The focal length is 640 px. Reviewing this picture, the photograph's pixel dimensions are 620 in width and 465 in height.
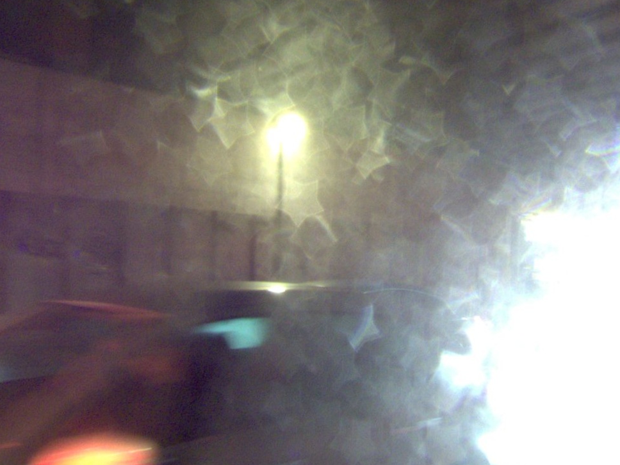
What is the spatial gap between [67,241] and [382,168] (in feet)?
28.9

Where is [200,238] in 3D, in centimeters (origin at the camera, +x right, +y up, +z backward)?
(-227, -12, -1307)

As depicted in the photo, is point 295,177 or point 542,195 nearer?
point 295,177

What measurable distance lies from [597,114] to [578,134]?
2.43 metres

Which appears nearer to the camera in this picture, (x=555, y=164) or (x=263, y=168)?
(x=263, y=168)

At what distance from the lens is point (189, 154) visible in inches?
511

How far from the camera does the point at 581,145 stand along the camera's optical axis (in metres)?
19.6

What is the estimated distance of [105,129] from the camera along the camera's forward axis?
11.8 meters

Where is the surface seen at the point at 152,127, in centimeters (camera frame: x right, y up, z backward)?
(-308, 195, -1241)

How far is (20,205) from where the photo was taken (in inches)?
420

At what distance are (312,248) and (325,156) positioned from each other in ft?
7.16

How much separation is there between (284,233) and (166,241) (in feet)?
10.1

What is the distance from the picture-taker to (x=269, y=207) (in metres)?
14.4

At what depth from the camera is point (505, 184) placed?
2127cm

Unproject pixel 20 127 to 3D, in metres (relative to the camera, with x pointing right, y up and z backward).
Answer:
(-4.91, 1.71, -10.73)

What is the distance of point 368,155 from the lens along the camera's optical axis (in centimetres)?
1669

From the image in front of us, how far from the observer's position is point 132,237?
12.0m

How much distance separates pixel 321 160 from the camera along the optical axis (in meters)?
15.5

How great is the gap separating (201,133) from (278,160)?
2109mm

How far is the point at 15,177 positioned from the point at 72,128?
134 centimetres

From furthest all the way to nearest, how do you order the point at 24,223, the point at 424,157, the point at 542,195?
the point at 542,195 → the point at 424,157 → the point at 24,223

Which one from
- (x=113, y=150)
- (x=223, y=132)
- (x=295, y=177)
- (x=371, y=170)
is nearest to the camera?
(x=113, y=150)

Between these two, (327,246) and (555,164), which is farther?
(555,164)
